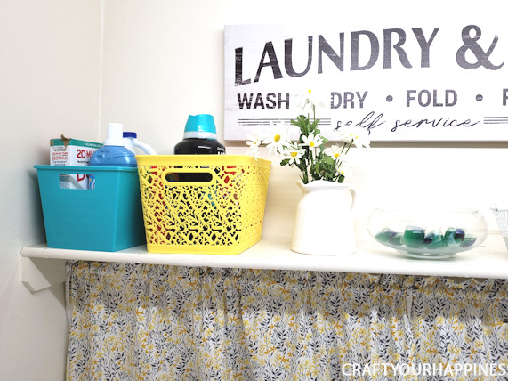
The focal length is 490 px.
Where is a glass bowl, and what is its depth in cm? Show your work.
Position in the image: (428, 231)
Edges: (367, 229), (487, 232)
Size in pixels = sqrt((487 - 367)^2 + (232 - 229)^2) = 120 px
Actual size: about 24.5 cm
Distance = focal length * actual size / size in pixels = 490 * 24.5 / 120 = 100.0 cm
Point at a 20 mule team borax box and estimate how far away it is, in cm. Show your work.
Position in the image: (72, 158)
Edges: (70, 139), (74, 188)
Size in pixels = sqrt((74 - 70)^2 + (188 - 139)^2) = 49 px
Actual size: about 11.1 cm
Distance = focal length * actual size / size in pixels = 490 * 11.1 / 49 = 111.0 cm
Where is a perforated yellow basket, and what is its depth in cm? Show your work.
Position in the image: (202, 201)
Edges: (143, 203), (264, 201)
Size in pixels = sqrt((264 - 143)^2 + (203 - 201)^2) = 121 px
Actual size: about 26.0 cm
Distance = focal length * actual size / size in pixels = 490 * 26.0 / 121 = 105.3 cm
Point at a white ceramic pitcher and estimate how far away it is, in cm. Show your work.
Position in the image: (325, 219)
Edges: (320, 254), (330, 182)
Size in pixels = sqrt((330 - 320)^2 + (254 - 182)^2) = 73 px
Actual size: about 15.9 cm
Distance = focal length * actual size / size in pixels = 490 * 15.9 / 73 = 106.7 cm
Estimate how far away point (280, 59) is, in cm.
128.3
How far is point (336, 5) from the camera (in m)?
1.288
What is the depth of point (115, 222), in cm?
107.5
